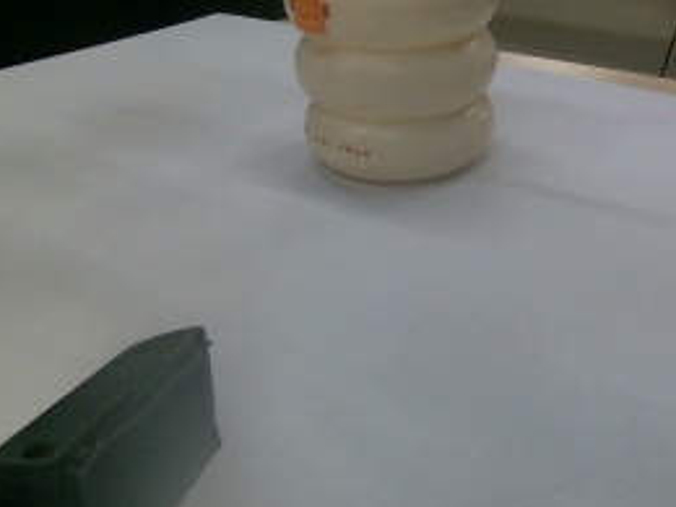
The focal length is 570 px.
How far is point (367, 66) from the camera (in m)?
0.251
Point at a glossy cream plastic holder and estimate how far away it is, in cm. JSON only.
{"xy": [396, 58], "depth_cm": 24.9}
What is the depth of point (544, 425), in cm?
16.8
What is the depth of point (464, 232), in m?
0.253
